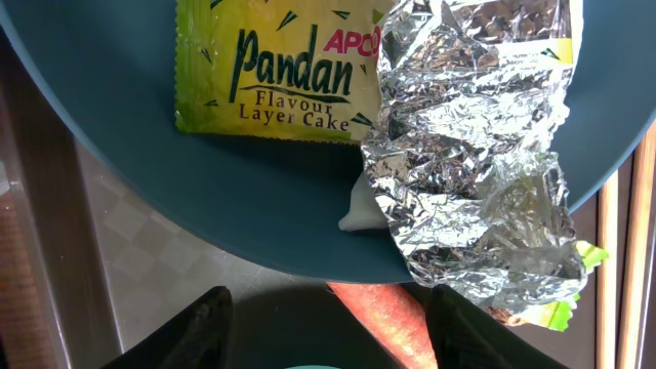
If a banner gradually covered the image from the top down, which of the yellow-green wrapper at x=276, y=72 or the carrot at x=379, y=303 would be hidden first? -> the yellow-green wrapper
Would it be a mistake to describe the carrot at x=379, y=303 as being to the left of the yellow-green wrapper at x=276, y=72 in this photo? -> yes
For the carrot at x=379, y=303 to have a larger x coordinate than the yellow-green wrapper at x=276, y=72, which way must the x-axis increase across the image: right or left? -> right
